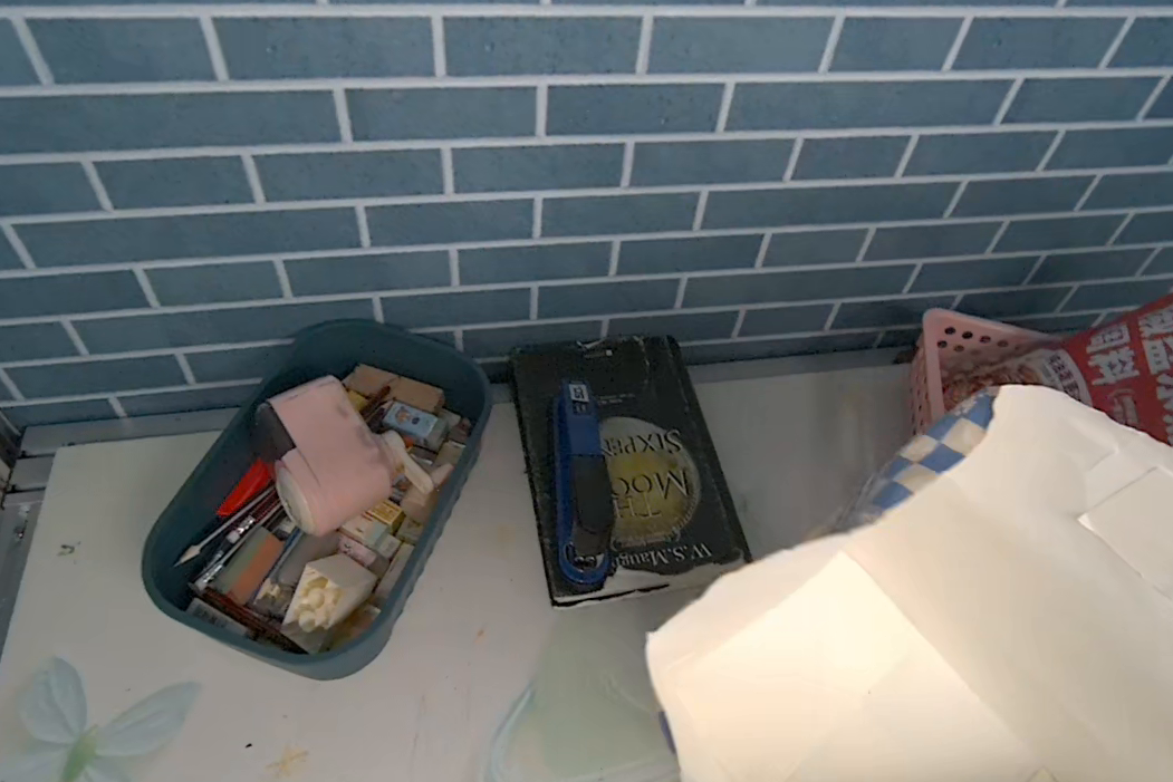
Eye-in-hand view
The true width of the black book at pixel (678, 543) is 15.0 centimetres.
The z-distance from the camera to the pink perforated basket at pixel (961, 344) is 65.0 centimetres.
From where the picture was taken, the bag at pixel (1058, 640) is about 30.6 centimetres away.
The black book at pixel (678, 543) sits 55.4 centimetres from the camera.
